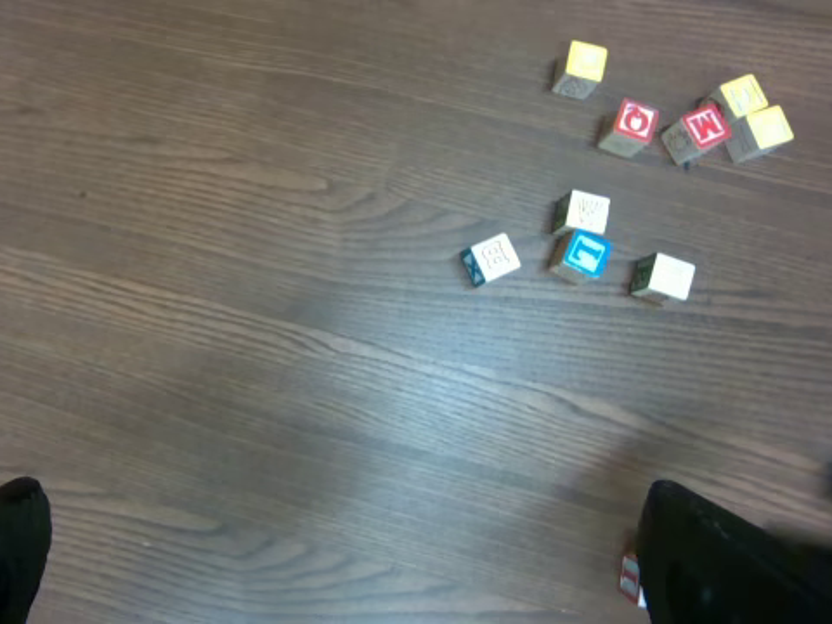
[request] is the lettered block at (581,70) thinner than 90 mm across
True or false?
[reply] True
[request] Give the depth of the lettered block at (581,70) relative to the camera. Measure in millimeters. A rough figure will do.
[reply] 450
